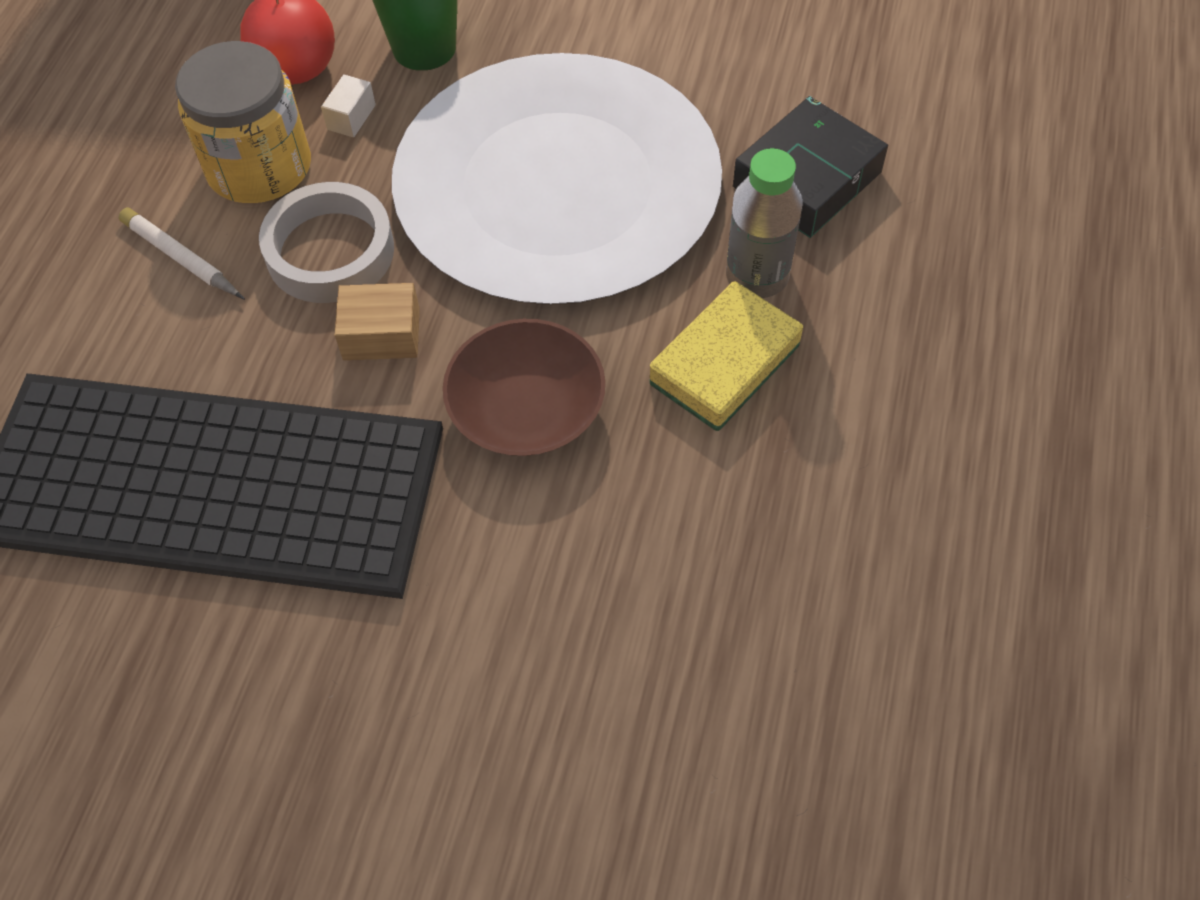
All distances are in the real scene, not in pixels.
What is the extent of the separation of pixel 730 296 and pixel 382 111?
345mm

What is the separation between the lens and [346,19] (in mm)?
1114

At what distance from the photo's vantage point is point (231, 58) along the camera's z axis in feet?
3.135

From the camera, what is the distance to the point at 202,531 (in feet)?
2.781

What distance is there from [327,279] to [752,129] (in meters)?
0.362

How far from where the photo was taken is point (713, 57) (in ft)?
3.555

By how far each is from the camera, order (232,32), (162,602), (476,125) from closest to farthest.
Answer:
(162,602)
(476,125)
(232,32)

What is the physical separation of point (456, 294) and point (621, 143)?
7.52 inches

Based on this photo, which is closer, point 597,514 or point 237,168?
point 597,514

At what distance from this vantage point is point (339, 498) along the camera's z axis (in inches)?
33.80

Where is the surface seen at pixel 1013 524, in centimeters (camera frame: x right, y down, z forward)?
(27.5, 4.9, 86.0)

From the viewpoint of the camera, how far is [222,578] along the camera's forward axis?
84.9 cm

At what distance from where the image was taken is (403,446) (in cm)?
87.9

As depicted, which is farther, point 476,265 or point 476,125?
point 476,125

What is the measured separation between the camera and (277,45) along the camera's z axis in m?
1.021

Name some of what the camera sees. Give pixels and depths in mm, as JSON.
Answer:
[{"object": "marker", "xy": [176, 251], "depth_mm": 972}, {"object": "jar", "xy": [243, 121], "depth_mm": 936}]

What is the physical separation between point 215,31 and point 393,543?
535mm

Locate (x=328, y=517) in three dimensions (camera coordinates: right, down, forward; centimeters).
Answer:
(-17.9, 4.4, 85.1)
